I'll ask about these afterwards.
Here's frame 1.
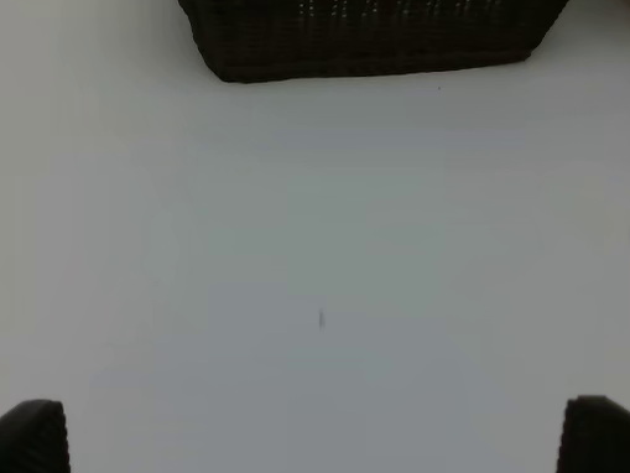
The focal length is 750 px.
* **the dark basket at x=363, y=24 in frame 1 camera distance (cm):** 48
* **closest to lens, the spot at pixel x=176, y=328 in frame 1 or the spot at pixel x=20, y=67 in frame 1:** spot at pixel x=176, y=328 in frame 1
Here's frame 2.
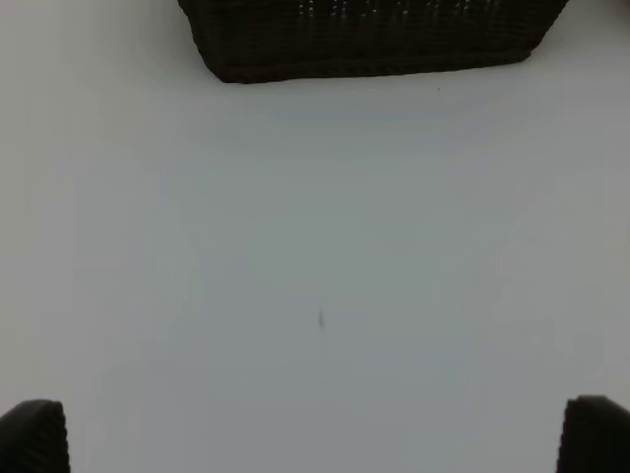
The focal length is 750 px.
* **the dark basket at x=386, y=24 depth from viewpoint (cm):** 49
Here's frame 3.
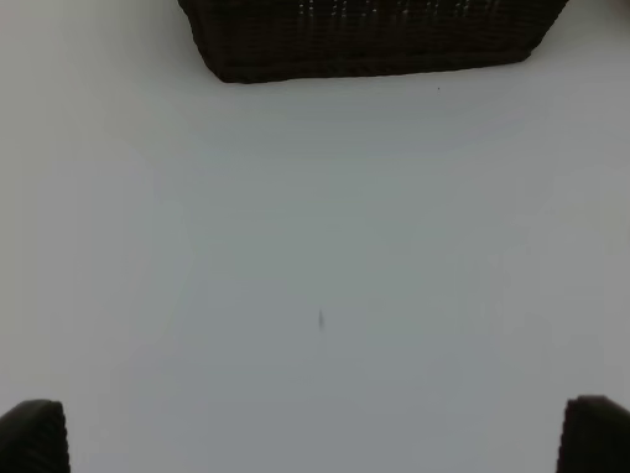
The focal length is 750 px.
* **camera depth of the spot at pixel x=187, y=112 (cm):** 51
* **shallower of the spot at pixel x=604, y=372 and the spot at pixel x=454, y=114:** spot at pixel x=604, y=372
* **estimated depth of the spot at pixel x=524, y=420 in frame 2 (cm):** 38
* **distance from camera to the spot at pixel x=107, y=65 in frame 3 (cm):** 53
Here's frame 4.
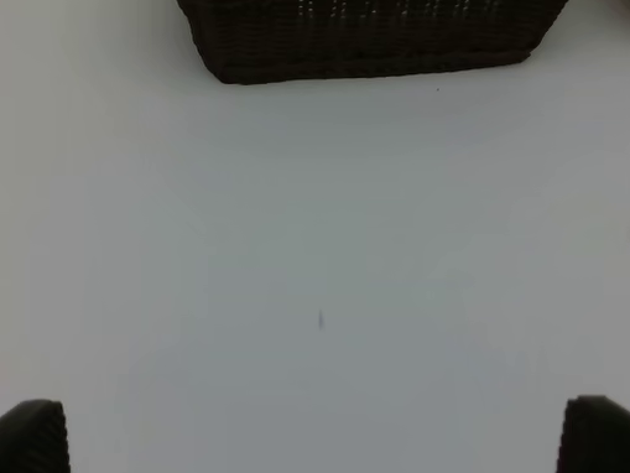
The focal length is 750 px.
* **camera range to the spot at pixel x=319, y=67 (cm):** 52
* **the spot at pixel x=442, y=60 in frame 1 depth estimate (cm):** 52
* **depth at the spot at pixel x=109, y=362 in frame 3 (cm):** 40
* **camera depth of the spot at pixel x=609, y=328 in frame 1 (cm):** 41
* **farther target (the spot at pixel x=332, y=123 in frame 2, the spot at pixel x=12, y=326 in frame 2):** spot at pixel x=332, y=123 in frame 2
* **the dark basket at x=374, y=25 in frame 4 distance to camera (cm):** 49
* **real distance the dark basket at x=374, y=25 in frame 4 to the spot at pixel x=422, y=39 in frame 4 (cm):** 4
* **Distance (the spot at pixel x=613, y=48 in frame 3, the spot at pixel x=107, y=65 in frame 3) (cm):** 36
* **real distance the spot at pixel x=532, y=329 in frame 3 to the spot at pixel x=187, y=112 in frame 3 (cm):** 26
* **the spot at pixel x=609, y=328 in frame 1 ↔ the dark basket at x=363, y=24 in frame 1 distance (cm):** 23
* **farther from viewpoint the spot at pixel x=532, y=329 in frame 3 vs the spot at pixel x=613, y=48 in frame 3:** spot at pixel x=613, y=48 in frame 3
